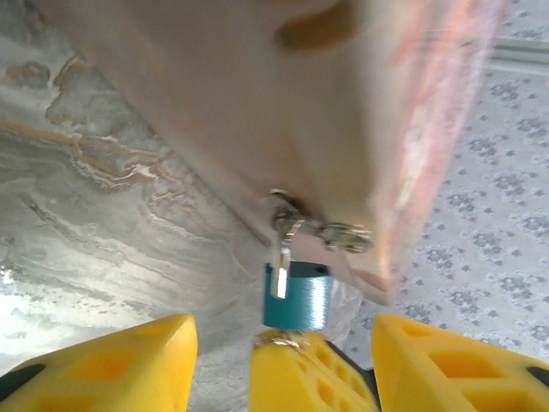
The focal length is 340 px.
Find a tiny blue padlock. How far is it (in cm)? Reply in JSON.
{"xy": [302, 311], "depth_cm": 12.5}
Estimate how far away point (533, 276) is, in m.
0.580
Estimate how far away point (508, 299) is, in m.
0.588
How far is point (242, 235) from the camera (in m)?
0.196
